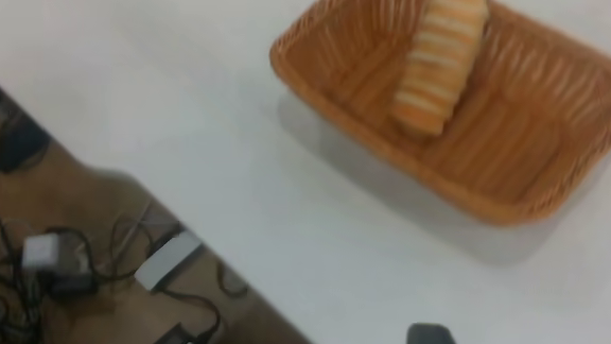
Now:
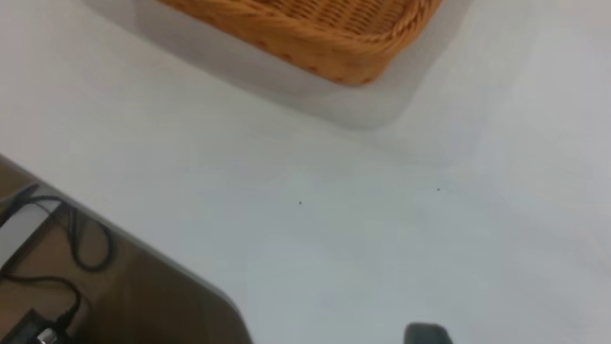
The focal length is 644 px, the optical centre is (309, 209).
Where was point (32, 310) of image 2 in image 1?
[179, 324]
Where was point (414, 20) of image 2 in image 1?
[554, 198]
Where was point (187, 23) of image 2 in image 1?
[359, 151]
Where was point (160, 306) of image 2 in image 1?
[286, 339]
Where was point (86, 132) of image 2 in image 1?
[270, 235]
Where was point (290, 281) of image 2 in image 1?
out of view
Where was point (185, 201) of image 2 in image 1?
[339, 305]
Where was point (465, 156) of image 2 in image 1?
[586, 305]
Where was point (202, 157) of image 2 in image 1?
[357, 270]
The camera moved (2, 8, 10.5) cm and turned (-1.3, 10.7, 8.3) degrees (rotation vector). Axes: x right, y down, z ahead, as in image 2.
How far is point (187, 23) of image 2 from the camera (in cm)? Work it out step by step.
Same point in image 1: (359, 151)
Lens distortion: small
Without the rotation = (359, 151) rotated by (1.3, -10.7, -8.3) degrees = (229, 138)
Parallax in y = 138 - 23 = 115 px
Pixels from centre = 138 - 209 = -71 px
Depth = (focal length × move down - pixels from centre × move ahead) / parallax = (644 × 8 - (-71) × 10.5) / 115 = (5152 - (-745.5)) / 115 = 5897.5 / 115 = 51.3 cm
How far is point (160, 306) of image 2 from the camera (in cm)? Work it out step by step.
Same point in image 1: (286, 339)
Lens distortion: small
Without the rotation = (286, 339) rotated by (1.3, -10.7, -8.3) degrees = (183, 337)
Parallax in y = 337 - 306 = 31 px
Pixels from centre = 337 - 209 = 128 px
Depth = (focal length × move down - pixels from centre × move ahead) / parallax = (644 × 8 - 128 × 10.5) / 31 = (5152 - 1344) / 31 = 3808 / 31 = 122.8 cm
